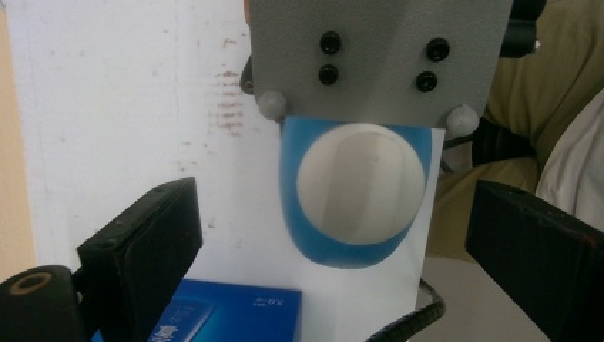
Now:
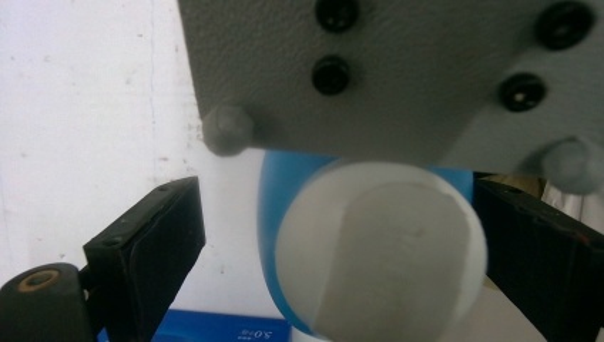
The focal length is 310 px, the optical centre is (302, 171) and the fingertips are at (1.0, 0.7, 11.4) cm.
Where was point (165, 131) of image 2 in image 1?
[188, 118]
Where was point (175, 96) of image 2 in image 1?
[197, 86]
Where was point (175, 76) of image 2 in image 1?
[197, 68]
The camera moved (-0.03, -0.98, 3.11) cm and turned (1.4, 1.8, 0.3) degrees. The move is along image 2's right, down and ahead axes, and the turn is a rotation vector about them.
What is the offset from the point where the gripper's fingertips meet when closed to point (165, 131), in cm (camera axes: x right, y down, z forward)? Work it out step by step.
Same point in image 1: (188, 118)
Lens distortion: small
With the camera's turn undone = (188, 118) rotated by (-1.4, -1.8, -0.3) degrees = (177, 126)
Parallax in x = 177 - 165 = 12 px
Pixels from centre = 177 - 302 = -125 px
Depth = (focal length × move right - pixels from centre × move ahead) / parallax = (310 × (-0.03) - (-125) × 3.11) / 12 = (-9.3 - (-388.75)) / 12 = 379.45 / 12 = 31.6 cm
Right of the camera = (x - centre x) × depth / focal length = (165 - 302) × 31.6 / 310 = -14.0 cm
Down from the camera = (y - centre y) × depth / focal length = (131 - 171) × 31.6 / 310 = -4.1 cm
Offset = (right, down, depth) - fingertips = (-14.0, -4.1, 31.6) - (1.0, 0.7, 11.4) = (-15.0, -4.8, 20.2) cm
Would closing now pinch that exact spot? no
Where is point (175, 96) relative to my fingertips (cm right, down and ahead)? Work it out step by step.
Same point in image 1: (197, 86)
Lens distortion: small
With the camera's turn undone = (197, 86) rotated by (-1.4, -1.8, -0.3) degrees = (186, 94)
Parallax in x = 186 - 175 = 11 px
Pixels from centre = 186 - 302 = -116 px
Depth = (focal length × move right - pixels from centre × move ahead) / parallax = (310 × (-0.03) - (-116) × 3.11) / 11 = (-9.3 - (-360.76)) / 11 = 351.46 / 11 = 32.0 cm
Right of the camera ≈ -13.1 cm
Down from the camera ≈ -7.9 cm
Offset = (right, down, depth) - fingertips = (-13.1, -7.9, 32.0) - (1.0, 0.7, 11.4) = (-14.1, -8.6, 20.6) cm
Would closing now pinch that exact spot? no
